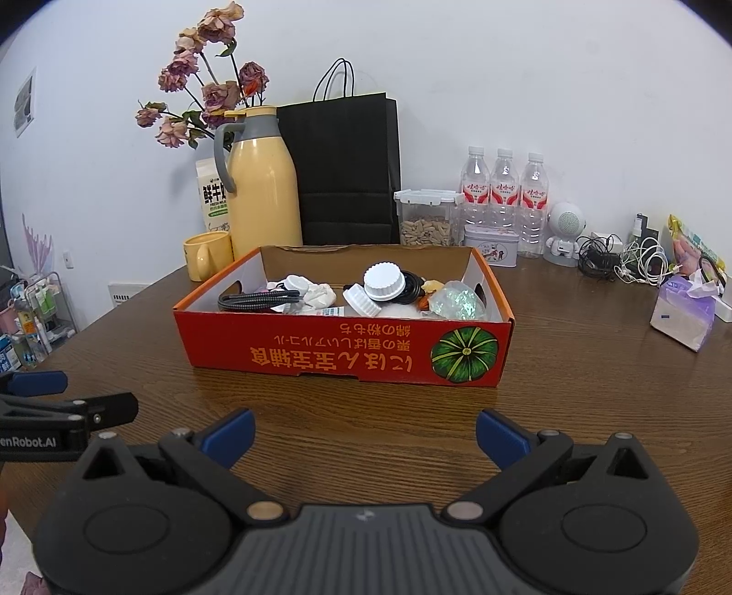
The red box @ 343,352 is less than 19 centimetres from camera, true? (yes/no)
no
The spot at 155,458 is how far from the red box @ 343,352 in cm? Round it. Write numbers in words.
twenty-three centimetres
Could you check which is nearer to the camera, the spot at 577,424 or the spot at 513,287?
the spot at 577,424
How far is the spot at 311,290 from me, looking through this camera in cm? Round it. Write numbers in words.
forty centimetres
